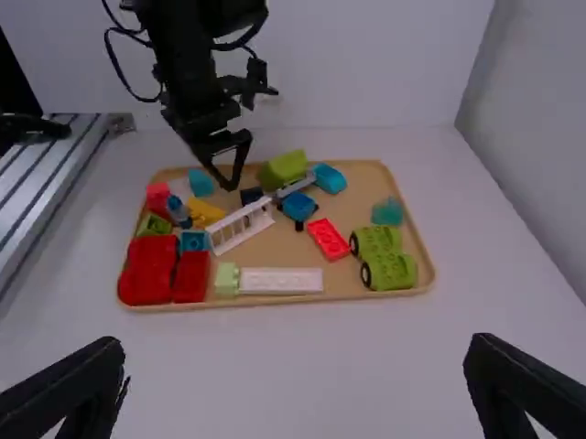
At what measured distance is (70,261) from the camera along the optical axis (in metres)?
0.453

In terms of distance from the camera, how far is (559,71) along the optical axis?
47.4 centimetres

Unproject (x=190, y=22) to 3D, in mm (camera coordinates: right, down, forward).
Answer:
(-97, -189, 334)

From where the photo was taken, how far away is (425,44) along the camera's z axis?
0.605 meters

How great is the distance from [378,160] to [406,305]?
0.894 ft

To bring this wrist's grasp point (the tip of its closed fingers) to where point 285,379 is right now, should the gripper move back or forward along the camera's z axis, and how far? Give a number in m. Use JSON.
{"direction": "forward", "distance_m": 0.255}

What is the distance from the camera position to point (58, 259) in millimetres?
456

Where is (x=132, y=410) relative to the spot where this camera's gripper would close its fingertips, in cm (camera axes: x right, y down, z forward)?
(-15.0, 13.7, 23.3)

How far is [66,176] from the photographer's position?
20.83 inches

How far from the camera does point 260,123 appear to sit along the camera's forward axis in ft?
2.276

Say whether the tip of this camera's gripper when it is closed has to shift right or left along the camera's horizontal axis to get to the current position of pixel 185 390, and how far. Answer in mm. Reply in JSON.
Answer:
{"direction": "left", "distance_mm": 105}

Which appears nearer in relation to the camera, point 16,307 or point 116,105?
point 16,307

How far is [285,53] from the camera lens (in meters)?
0.606

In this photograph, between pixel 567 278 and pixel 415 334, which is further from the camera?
pixel 567 278

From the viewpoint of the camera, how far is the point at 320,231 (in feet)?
1.558

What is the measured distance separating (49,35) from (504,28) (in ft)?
2.423

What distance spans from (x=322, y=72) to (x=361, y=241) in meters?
0.345

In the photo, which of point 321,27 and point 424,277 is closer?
point 424,277

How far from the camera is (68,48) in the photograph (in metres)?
0.586

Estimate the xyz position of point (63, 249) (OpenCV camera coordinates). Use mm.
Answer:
(-302, 33, 467)

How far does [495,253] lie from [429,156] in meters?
0.229

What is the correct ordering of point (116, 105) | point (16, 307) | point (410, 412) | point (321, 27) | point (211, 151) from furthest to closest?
point (116, 105) > point (321, 27) > point (16, 307) > point (211, 151) > point (410, 412)

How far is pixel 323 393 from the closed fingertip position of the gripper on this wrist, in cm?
27.8

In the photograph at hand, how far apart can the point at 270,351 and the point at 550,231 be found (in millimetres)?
419

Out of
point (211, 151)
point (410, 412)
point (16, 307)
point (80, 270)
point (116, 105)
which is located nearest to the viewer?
point (410, 412)

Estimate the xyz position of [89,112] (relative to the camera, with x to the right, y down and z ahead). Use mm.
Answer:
(-382, -207, 665)

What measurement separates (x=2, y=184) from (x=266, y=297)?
16.59 inches
